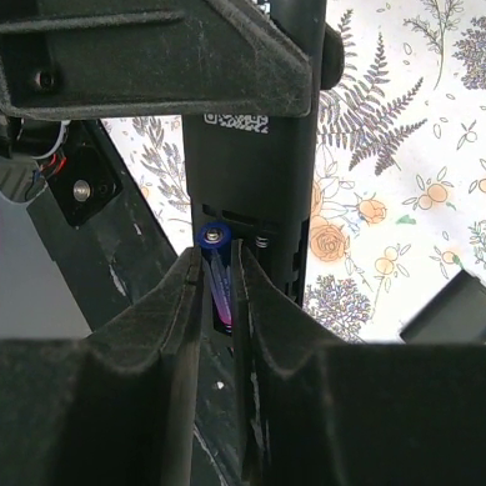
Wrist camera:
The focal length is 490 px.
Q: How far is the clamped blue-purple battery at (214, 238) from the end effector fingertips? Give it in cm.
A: 0.6cm
